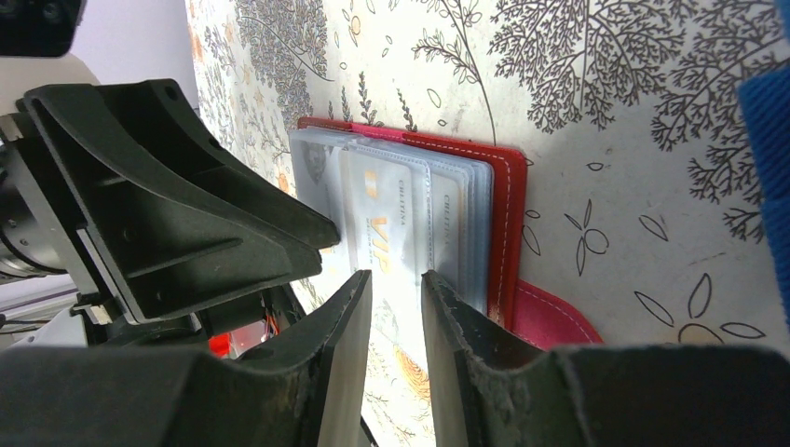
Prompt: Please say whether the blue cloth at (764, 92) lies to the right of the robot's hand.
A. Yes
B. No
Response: A

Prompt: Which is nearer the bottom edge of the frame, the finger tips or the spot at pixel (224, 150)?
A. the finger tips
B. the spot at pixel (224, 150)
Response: A

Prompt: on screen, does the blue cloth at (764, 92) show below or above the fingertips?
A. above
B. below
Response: A

